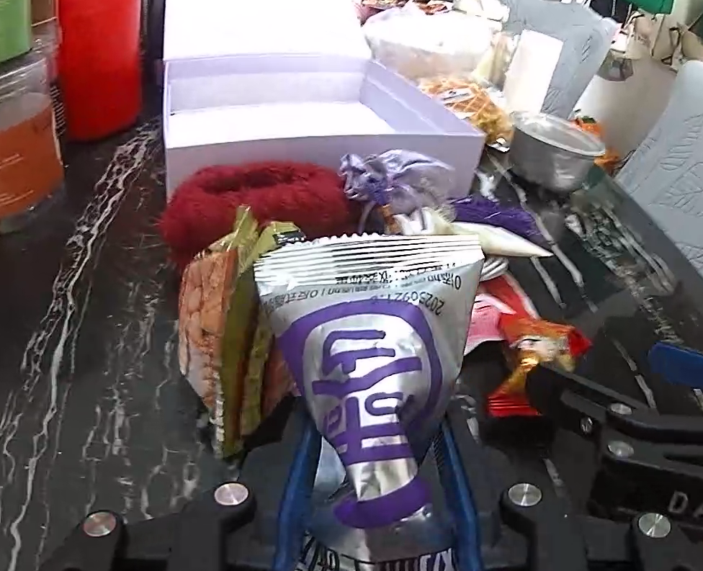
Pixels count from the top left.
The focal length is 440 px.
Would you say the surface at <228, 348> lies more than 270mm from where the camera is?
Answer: no
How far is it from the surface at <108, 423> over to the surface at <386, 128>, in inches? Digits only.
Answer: 14.3
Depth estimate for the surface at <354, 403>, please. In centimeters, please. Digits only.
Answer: 7.4
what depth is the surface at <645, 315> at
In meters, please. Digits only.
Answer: 0.261
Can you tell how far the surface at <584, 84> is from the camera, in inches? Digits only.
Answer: 26.5
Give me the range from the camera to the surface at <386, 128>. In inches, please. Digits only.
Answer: 16.5
